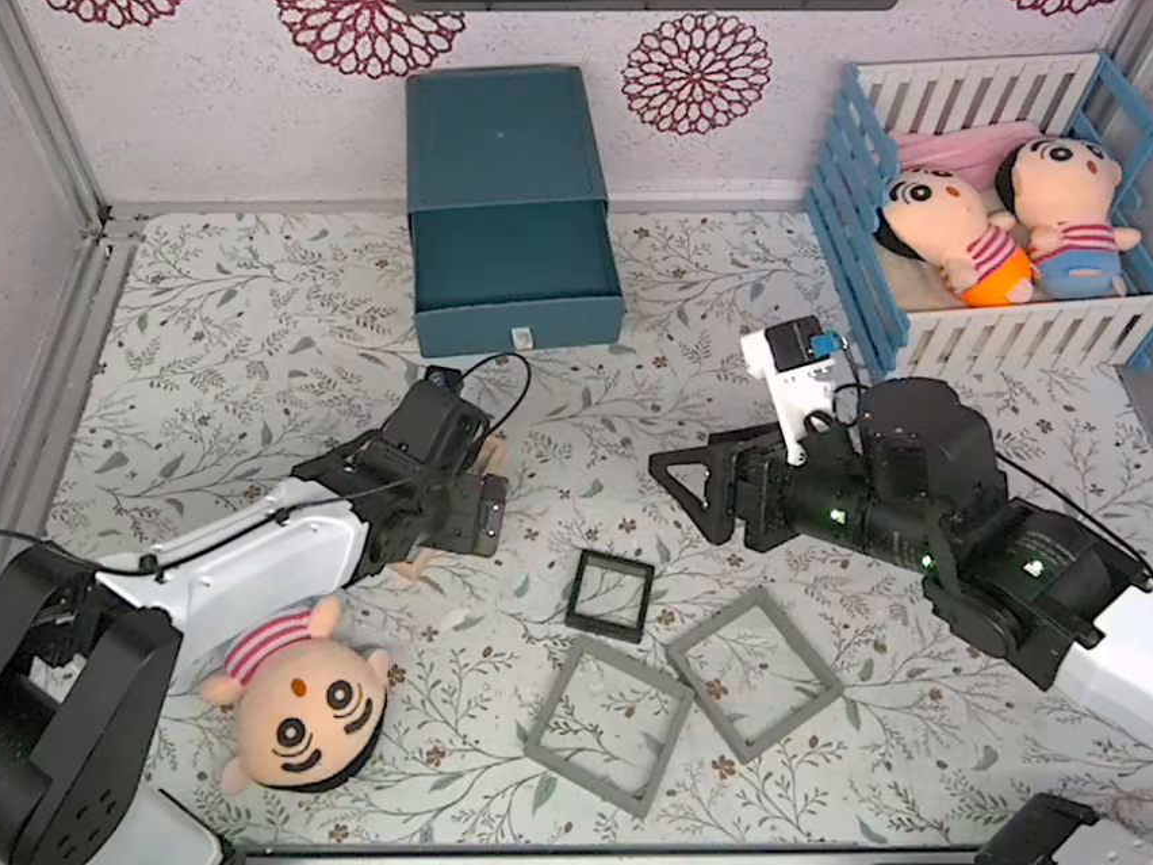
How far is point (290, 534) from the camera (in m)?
0.584
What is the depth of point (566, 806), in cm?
81.6
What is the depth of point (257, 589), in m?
0.554
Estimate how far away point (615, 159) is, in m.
1.240
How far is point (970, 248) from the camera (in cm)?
104.3
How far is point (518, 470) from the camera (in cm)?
101.4
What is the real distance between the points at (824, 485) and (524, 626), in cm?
37.6
